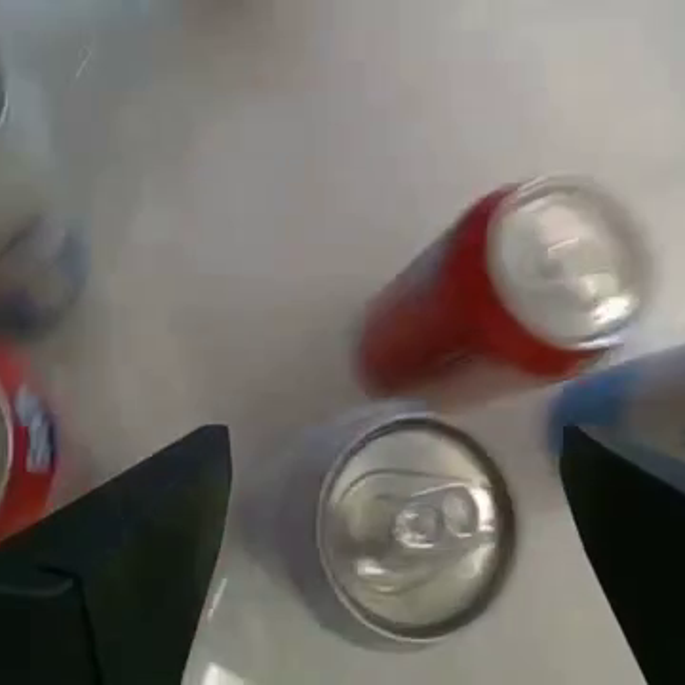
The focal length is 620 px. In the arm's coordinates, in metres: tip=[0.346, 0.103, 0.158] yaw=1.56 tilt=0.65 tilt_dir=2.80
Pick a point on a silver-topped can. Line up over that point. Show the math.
Silver-topped can: at (415, 524)
Where the gripper would land: (341, 462)
Gap right in the image ≈ 0.019 m
Gap up in the image ≈ -0.016 m
Image right, in the arm's axes = (cos(yaw), sin(yaw)) = (cos(1.56), sin(1.56)) = (0.011, 1.000)
Image up, in the arm's axes = (-sin(yaw), cos(yaw)) = (-1.000, 0.011)
Move = gap right * image right + gap up * image up = 0.019 * (0.011, 1.000) + (-0.016) * (-1.000, 0.011) = (0.016, 0.019) m
New position = tip + move = (0.346, 0.103) + (0.016, 0.019) = (0.362, 0.122) m
Length of the move = sqrt(0.016^2 + 0.019^2) = 0.025 m
Already lined up (within 0.02 m)? 0.025 >= 0.02, so no
